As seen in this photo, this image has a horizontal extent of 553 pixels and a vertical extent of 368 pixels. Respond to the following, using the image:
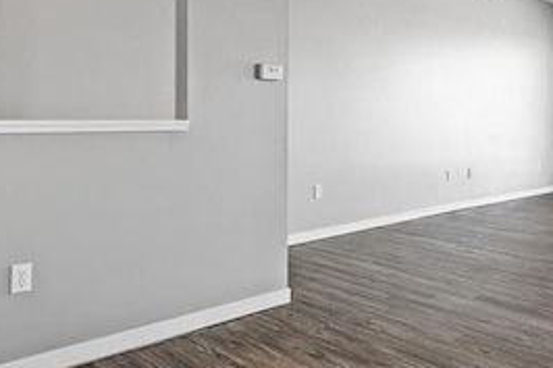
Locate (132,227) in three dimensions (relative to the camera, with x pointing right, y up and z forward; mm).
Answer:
(-641, -186, 2995)

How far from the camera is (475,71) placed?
662 centimetres

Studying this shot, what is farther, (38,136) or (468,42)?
(468,42)

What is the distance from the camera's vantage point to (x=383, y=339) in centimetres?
288

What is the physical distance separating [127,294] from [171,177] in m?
0.57

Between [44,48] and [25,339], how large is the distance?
167 cm

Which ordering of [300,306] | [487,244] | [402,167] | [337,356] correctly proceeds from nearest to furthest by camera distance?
[337,356], [300,306], [487,244], [402,167]

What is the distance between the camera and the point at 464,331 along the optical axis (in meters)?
2.91

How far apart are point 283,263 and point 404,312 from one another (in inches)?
29.4

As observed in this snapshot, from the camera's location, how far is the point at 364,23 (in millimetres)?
5386

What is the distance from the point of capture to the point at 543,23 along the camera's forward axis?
24.7ft

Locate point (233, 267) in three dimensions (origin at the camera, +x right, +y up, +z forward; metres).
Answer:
(-0.19, -0.43, 3.32)

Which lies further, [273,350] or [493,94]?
[493,94]

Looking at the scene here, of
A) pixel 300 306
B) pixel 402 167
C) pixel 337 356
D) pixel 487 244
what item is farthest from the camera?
pixel 402 167

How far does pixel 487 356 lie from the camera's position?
2.60 meters

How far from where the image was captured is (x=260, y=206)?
3.40 metres

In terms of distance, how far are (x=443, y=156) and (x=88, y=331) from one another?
14.5ft

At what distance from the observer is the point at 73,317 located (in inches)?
114

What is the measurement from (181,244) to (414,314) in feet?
4.14

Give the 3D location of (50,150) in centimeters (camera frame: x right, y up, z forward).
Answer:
(-93, 16, 277)

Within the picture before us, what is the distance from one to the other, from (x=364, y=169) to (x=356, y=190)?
0.22 metres

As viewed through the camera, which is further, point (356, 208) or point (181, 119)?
point (356, 208)

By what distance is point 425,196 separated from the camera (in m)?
6.16
